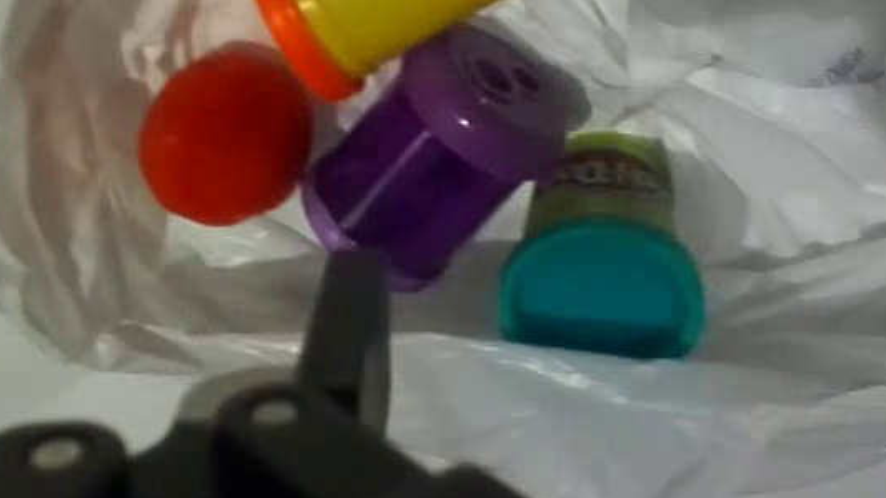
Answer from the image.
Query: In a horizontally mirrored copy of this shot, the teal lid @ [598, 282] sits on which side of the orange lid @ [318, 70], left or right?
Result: left
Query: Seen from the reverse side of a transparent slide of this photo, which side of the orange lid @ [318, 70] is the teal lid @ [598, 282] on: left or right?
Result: left
